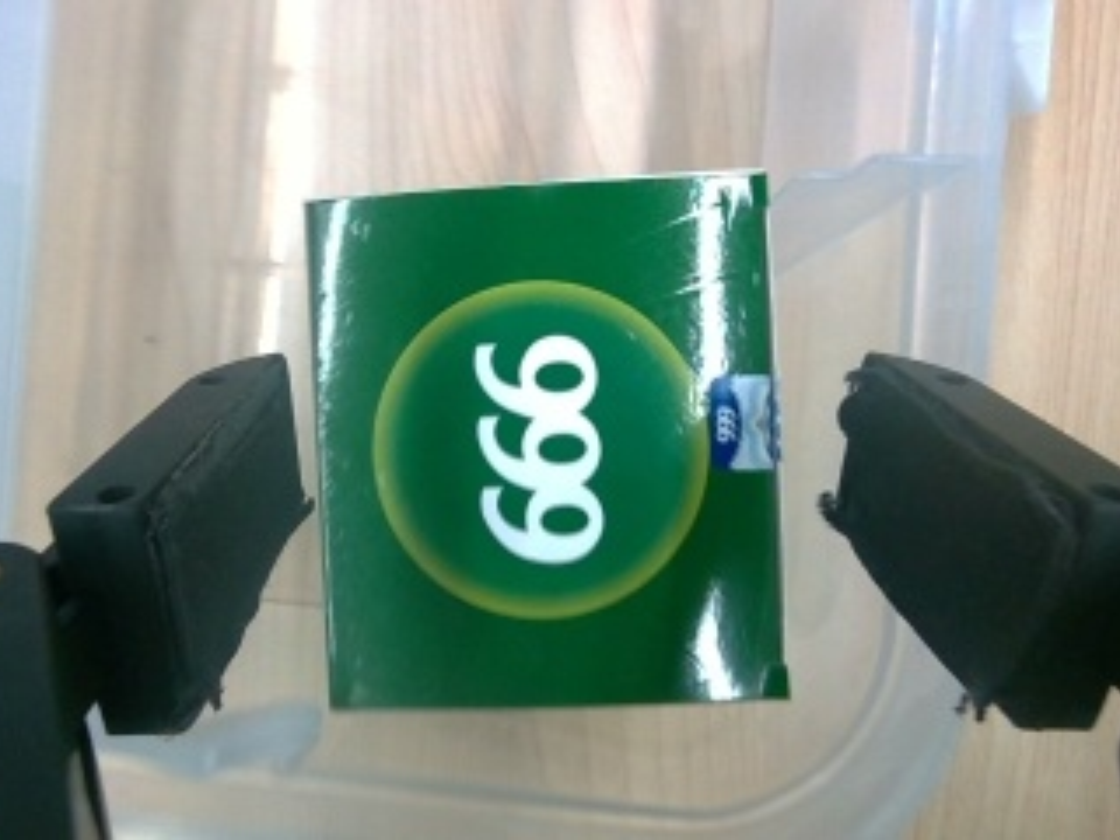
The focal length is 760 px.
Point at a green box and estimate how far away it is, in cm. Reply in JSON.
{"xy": [551, 411], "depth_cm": 12.9}
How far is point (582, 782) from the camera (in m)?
0.20
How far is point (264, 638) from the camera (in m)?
0.21
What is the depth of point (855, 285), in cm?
20.1
